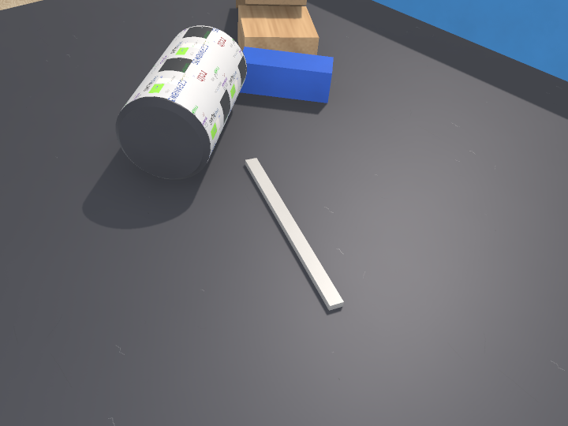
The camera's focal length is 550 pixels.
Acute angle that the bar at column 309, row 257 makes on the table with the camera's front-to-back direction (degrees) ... 27
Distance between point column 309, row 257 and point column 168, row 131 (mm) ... 124
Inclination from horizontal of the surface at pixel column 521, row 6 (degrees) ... 90
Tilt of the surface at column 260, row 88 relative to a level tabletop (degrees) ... 90
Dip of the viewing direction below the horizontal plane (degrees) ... 42
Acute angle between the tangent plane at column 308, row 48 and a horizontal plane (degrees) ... 90
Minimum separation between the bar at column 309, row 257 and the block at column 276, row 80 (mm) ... 98
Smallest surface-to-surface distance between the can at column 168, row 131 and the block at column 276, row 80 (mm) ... 14
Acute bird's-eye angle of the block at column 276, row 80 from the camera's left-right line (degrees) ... 6
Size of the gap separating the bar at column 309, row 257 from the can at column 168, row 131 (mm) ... 25
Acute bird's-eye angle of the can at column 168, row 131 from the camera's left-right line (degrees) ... 80
